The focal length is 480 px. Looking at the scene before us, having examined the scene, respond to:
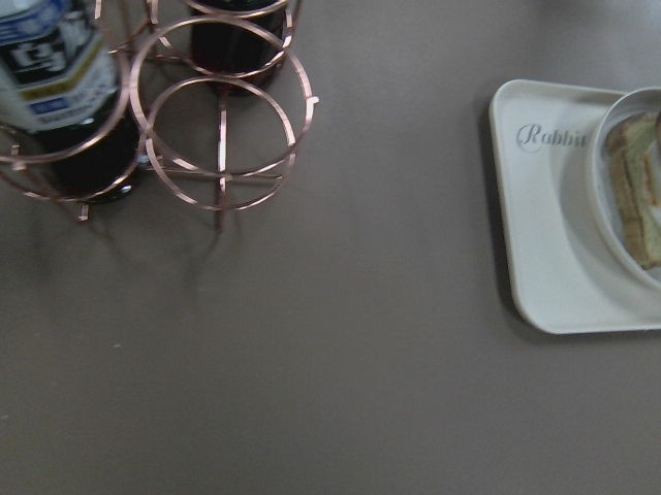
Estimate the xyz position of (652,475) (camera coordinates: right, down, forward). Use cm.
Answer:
(26.2, 18.4, 38.8)

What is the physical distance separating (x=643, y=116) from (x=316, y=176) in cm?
30.6

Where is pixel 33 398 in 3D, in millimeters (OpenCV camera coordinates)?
(-179, 90, 288)

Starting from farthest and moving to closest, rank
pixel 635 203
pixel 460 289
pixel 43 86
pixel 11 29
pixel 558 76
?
pixel 558 76
pixel 635 203
pixel 460 289
pixel 43 86
pixel 11 29

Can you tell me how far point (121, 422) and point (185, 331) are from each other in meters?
0.066

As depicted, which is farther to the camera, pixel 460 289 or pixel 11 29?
pixel 460 289

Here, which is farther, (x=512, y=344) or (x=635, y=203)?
(x=635, y=203)

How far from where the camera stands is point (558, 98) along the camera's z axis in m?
0.435

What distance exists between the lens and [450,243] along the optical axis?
1.251 feet

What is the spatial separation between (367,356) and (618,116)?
1.066 feet

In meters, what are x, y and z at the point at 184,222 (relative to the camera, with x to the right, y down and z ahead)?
(-0.101, -0.019, 0.331)

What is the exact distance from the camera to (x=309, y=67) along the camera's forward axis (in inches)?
14.87

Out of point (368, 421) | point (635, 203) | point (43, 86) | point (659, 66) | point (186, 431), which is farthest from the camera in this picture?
point (659, 66)

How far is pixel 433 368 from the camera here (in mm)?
357

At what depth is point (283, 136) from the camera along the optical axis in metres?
0.361

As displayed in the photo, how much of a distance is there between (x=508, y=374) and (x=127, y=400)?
0.275m

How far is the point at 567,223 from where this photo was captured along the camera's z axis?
414 mm

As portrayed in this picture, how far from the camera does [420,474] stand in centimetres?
34.0

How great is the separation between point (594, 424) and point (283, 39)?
0.378m

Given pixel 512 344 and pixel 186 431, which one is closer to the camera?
pixel 186 431

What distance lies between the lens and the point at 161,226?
327 millimetres

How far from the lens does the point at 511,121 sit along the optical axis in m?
0.417

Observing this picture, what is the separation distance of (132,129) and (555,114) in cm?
35.7
